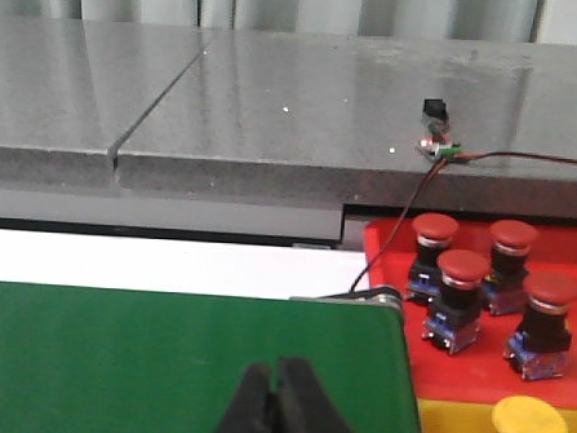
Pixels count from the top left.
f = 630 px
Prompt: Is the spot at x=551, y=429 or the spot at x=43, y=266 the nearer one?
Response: The spot at x=551, y=429, I think.

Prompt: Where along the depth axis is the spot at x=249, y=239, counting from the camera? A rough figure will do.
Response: Approximately 644 millimeters.

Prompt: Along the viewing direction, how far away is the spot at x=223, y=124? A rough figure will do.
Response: Roughly 677 millimeters.

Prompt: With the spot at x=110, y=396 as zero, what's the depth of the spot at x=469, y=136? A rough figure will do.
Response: 328 millimeters behind.

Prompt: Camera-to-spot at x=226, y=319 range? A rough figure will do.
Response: The spot at x=226, y=319 sits about 409 millimeters away.

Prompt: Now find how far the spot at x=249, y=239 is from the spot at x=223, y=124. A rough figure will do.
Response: Approximately 129 millimeters.

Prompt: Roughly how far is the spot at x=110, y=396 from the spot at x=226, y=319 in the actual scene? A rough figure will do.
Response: Just about 93 millimeters.

